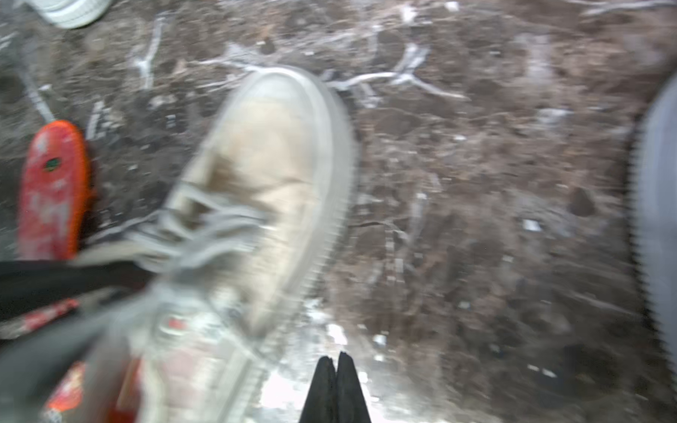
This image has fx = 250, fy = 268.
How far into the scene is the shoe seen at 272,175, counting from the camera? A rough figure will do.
approx. 15 cm
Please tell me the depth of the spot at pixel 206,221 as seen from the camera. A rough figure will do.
approx. 13 cm
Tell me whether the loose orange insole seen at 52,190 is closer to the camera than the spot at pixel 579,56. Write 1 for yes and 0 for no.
0
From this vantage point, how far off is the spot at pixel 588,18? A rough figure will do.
approx. 17 cm
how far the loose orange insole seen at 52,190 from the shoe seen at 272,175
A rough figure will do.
approx. 22 cm
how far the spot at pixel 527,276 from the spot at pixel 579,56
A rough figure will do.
approx. 14 cm
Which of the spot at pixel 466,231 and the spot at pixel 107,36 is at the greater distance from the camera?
the spot at pixel 107,36
